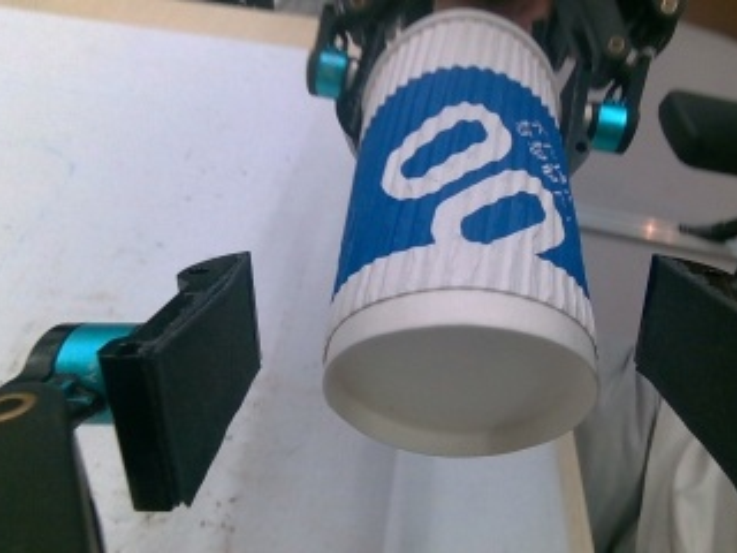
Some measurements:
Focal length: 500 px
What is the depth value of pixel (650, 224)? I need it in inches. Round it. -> 50
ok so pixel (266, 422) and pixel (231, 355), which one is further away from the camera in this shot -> pixel (266, 422)
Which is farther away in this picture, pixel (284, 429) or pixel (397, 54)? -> pixel (284, 429)
